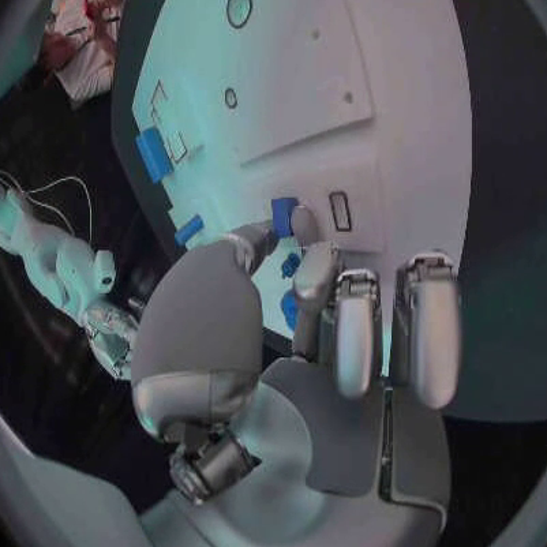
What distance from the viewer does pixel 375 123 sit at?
0.238ft

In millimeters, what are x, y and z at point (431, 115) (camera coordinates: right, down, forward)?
(73, -58, 53)

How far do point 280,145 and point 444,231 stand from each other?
0.110 m

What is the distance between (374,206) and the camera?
0.095m

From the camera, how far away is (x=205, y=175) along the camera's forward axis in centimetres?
18.9

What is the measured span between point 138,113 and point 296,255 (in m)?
0.316

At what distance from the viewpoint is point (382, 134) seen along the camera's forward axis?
0.073 metres

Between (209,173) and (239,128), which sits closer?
(239,128)

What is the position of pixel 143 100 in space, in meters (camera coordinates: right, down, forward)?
(-0.194, -0.196, 0.183)

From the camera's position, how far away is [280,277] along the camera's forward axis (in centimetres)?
21.4

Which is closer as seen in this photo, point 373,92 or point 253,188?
point 373,92

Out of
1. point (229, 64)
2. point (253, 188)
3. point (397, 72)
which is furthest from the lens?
point (253, 188)

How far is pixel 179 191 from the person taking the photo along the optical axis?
0.258 m

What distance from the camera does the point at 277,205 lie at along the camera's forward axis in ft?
0.426

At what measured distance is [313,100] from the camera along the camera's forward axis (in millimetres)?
80

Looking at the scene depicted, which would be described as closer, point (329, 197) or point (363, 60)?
point (363, 60)

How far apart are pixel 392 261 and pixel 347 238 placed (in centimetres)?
3.5

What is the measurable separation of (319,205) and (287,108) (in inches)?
2.12

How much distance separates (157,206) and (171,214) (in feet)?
0.448

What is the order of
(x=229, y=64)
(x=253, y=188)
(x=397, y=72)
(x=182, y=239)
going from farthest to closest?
(x=182, y=239)
(x=253, y=188)
(x=229, y=64)
(x=397, y=72)

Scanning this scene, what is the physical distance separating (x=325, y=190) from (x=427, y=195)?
62 mm

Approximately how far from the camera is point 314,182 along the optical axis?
0.110m

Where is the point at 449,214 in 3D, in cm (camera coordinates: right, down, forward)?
(9.6, -2.4, 7.1)
